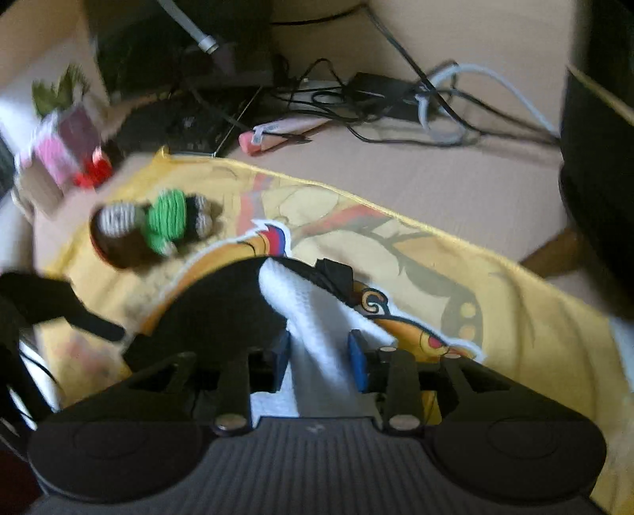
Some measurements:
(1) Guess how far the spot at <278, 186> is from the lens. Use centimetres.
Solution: roughly 28.5 centimetres
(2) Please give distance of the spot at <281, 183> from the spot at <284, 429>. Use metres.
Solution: roughly 0.267 metres
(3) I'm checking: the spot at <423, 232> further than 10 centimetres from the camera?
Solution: yes
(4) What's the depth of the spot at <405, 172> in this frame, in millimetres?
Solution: roughly 270 millimetres
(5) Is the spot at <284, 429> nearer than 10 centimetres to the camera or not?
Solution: yes
